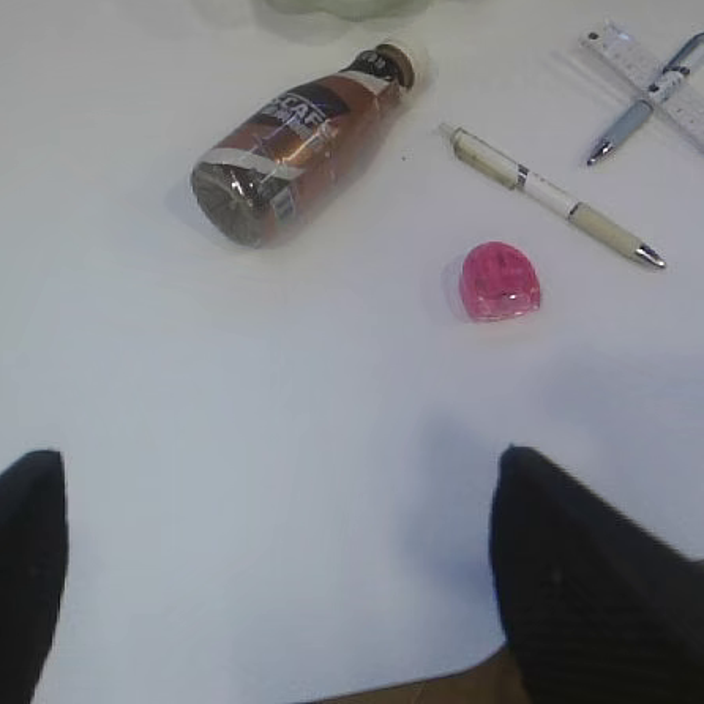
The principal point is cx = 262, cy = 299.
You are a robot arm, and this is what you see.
Give three numbers, x, y, z, in millimetres: the position of the coffee bottle relative to the camera, with axes x right, y forward, z up. (16, 414, 85)
in camera coordinates (x right, y forward, z up), what is the position of the pink sharpener? use millimetres. (123, 406, 11)
